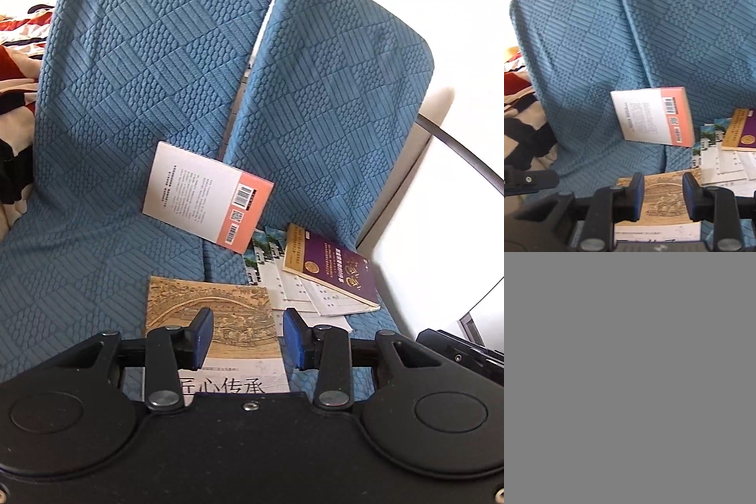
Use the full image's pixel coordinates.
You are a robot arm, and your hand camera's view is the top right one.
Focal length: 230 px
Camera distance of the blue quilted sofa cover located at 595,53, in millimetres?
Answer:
553
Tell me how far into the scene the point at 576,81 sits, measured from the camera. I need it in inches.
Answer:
24.0
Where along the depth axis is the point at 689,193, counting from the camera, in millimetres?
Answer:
101
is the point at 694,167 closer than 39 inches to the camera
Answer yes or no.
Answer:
Yes.
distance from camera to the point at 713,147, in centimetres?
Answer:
49.0
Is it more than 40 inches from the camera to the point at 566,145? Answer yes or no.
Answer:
No.
